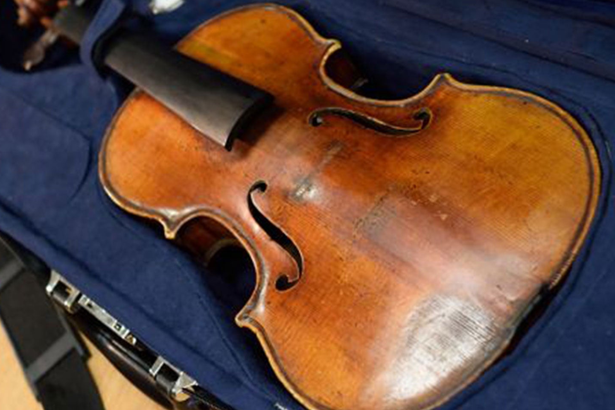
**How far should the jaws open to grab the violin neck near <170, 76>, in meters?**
0.043

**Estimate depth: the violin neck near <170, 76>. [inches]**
39.1

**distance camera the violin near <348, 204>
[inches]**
35.2

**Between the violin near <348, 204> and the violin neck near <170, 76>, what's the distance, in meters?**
0.203

